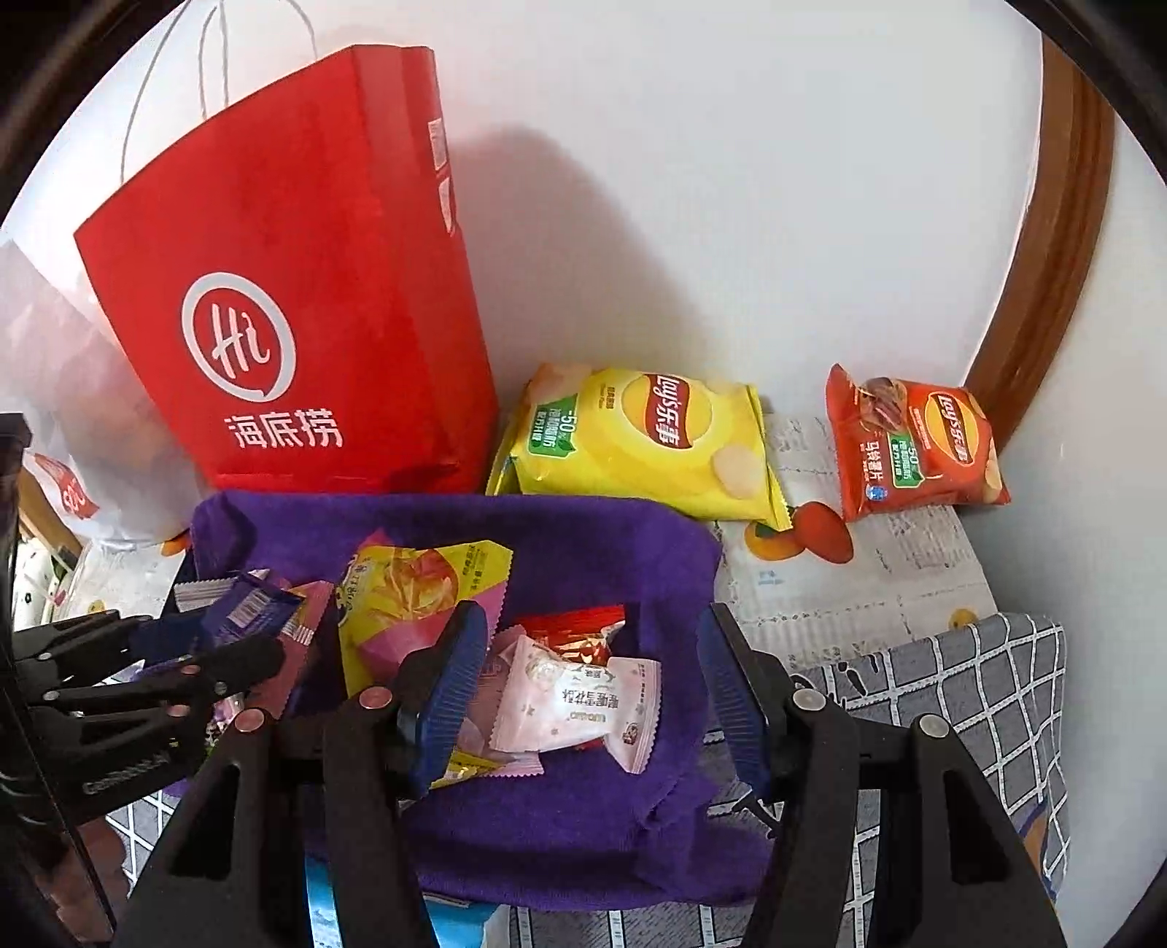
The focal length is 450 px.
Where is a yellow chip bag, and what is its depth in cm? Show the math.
Position in the image: (678, 443)
Edges: (510, 425), (765, 457)
Apparent size = √((765 − 510)² + (457 − 425)²) = 257 px
Actual size ≈ 16.6 cm
Distance from the camera = focal length × actual size / apparent size = 450 × 16.6 / 257 = 29.1 cm
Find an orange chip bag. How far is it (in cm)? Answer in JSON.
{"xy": [909, 443], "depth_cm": 27.7}
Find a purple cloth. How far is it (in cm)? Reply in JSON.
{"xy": [585, 834], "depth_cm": 16.2}
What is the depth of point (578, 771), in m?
0.18
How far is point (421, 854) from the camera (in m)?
0.14
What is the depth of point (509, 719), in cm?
17.6
